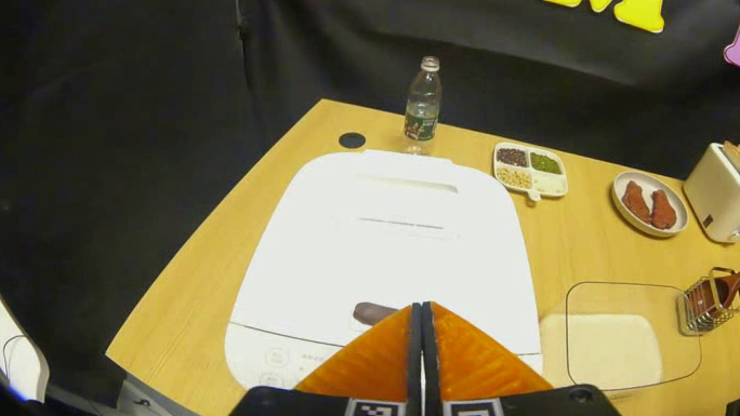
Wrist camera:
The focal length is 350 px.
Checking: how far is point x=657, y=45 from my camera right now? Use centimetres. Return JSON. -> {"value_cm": 50.2}
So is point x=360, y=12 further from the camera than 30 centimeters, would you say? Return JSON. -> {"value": true}
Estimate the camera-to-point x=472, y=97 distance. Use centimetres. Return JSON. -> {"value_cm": 73.3}
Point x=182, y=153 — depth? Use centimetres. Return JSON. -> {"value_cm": 76.3}
